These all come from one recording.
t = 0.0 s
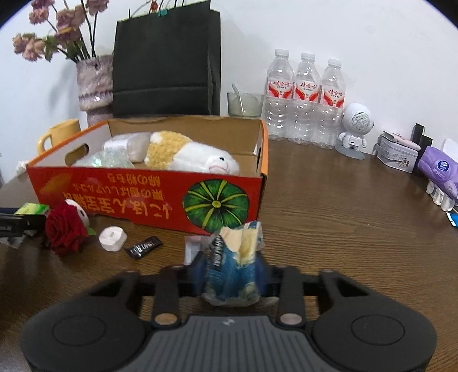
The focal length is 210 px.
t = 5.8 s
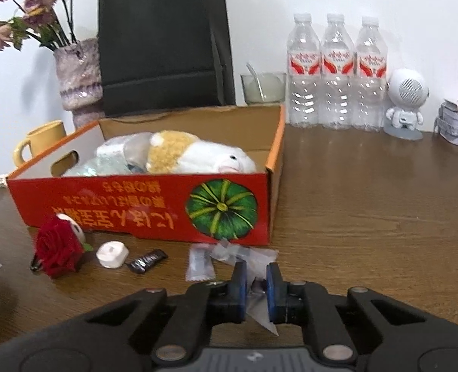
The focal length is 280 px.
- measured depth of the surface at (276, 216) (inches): 10.9
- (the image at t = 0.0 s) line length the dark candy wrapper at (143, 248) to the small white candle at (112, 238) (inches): 1.4
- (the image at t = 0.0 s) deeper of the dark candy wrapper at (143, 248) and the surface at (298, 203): surface at (298, 203)
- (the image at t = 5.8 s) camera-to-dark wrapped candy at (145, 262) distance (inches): 8.9
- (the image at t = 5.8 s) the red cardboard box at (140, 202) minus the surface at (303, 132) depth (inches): -10.4
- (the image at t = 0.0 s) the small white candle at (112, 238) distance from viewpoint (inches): 7.4
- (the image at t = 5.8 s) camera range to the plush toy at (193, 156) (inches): 11.5
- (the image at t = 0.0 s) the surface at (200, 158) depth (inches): 9.5
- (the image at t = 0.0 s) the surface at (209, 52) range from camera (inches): 13.3
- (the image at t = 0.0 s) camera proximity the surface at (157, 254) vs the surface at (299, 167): surface at (157, 254)
